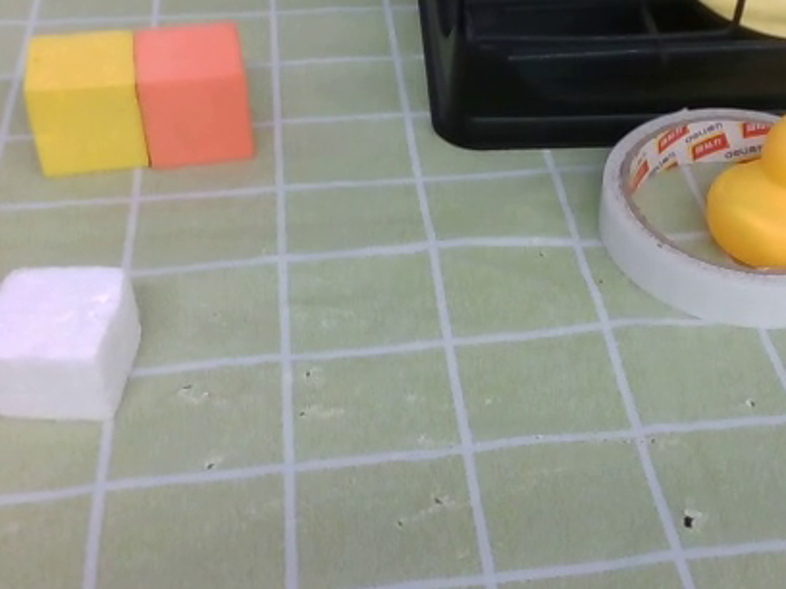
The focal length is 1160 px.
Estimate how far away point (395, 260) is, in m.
0.392
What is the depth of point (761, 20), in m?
0.465
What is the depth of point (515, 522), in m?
0.312
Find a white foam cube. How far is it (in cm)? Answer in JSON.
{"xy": [58, 341], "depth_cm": 32.2}
